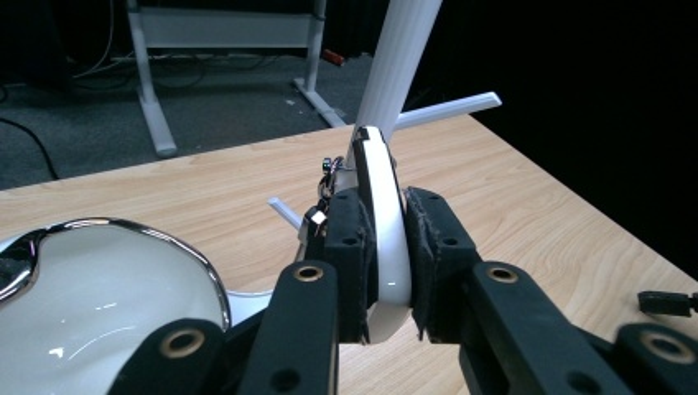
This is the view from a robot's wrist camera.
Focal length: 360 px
Give me the difference in range between the spot at pixel (x=414, y=119) and the spot at pixel (x=402, y=306), the first being farther.
[A] 8.9 cm [B] 5.5 cm [C] 14.4 cm
A

Depth of the spot at pixel (x=132, y=162) from the viewer?
[A] 133.5 cm [B] 260.8 cm
A

Measure how far the spot at pixel (x=132, y=162) and the spot at pixel (x=4, y=145) are from each other.
[A] 19.9 cm [B] 29.4 cm [C] 43.5 cm
C

From where this photo was taken, how far away is the spot at pixel (x=527, y=185)?
[A] 99.7 cm [B] 195.0 cm [C] 50.9 cm
C

In terms of distance to the camera, which is greater: the spot at pixel (x=262, y=201) or the spot at pixel (x=4, y=145)?
[A] the spot at pixel (x=4, y=145) [B] the spot at pixel (x=262, y=201)
A

please estimate depth for the spot at pixel (x=127, y=226)
[A] 60.0 cm [B] 35.2 cm [C] 102.3 cm [D] 20.6 cm
D

How long would a straight line from the spot at pixel (x=127, y=226) to the spot at pixel (x=402, y=306) be?
[A] 9.4 cm [B] 36.7 cm [C] 4.8 cm [D] 18.6 cm
D

